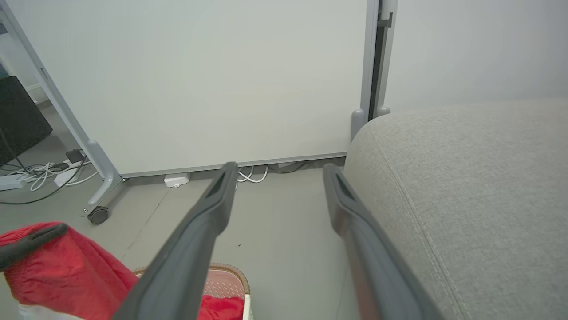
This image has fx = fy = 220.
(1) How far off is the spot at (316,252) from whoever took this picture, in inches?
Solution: It's 22.4 in away.
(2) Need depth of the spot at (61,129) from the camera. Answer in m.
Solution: I'd say 1.711 m.
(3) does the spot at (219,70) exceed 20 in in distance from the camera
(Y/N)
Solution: Y
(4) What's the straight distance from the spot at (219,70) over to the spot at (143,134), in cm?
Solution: Roughly 37.2 cm.
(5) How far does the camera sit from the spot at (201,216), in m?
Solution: Maybe 0.074 m.
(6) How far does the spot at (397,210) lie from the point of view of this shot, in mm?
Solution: It's about 257 mm away.
